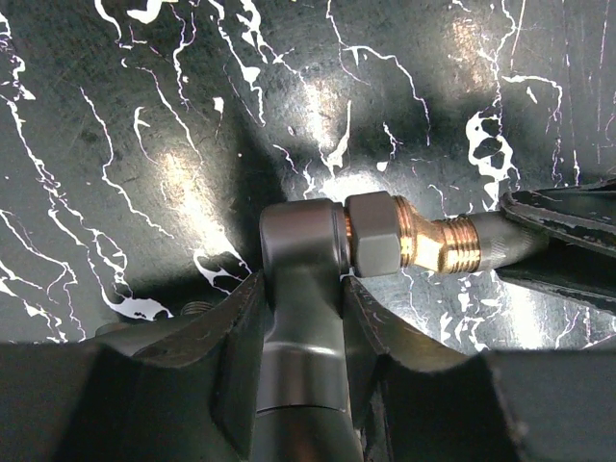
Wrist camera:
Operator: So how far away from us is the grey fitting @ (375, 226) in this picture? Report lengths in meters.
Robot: About 0.117 m.
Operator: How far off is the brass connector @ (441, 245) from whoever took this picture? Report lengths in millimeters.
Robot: It's about 124 mm away.
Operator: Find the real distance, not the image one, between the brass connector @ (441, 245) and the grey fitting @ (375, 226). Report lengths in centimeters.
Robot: The distance is about 2.5 cm.
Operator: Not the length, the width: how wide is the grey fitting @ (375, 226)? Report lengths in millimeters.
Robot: Just about 15 mm.
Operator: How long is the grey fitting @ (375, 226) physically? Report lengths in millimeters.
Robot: My estimate is 26 mm.
